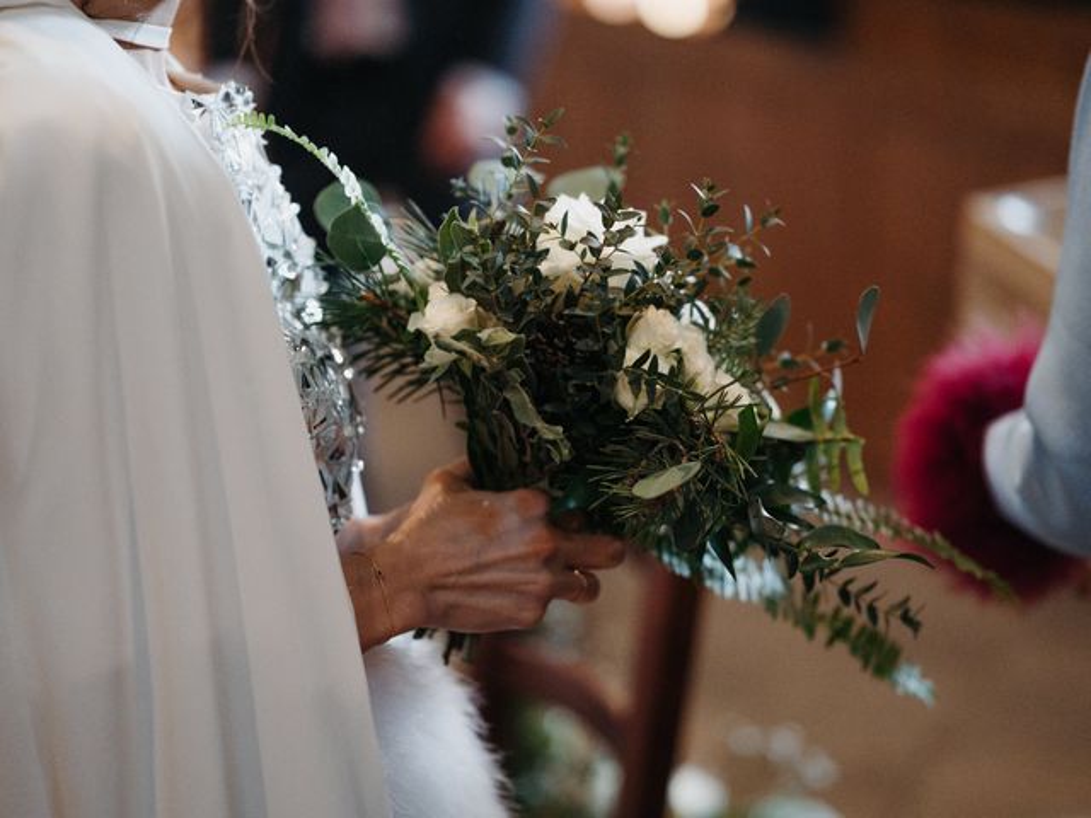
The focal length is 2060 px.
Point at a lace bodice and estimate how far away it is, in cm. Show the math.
Pixel: (290, 292)
Opposite edges: (225, 87), (352, 513)
Apparent span = sqrt((352 - 225)**2 + (513 - 87)**2) = 445 px
Real span ~ 23.8 cm
Distance = focal length * real span / apparent span = 2060 * 23.8 / 445 = 110.2 cm
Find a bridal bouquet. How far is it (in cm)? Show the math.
Pixel: (631, 380)
Opposite edges: (253, 120), (999, 585)
Apparent span = sqrt((999 - 253)**2 + (585 - 120)**2) = 879 px
Real span ~ 46.2 cm
Distance = focal length * real span / apparent span = 2060 * 46.2 / 879 = 108.3 cm
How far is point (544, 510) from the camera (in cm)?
109.5
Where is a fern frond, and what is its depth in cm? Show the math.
Pixel: (909, 534)
Opposite edges: (822, 496), (1015, 595)
Apparent span = sqrt((1015 - 822)**2 + (595 - 496)**2) = 217 px
Real span ~ 12.3 cm
Distance = focal length * real span / apparent span = 2060 * 12.3 / 217 = 116.8 cm
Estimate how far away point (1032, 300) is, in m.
1.693
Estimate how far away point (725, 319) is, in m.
1.128
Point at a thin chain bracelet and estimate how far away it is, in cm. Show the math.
Pixel: (380, 590)
Opposite edges: (367, 553), (396, 634)
Apparent span = sqrt((396 - 367)**2 + (634 - 553)**2) = 86 px
Real span ~ 4.5 cm
Distance = focal length * real span / apparent span = 2060 * 4.5 / 86 = 107.8 cm
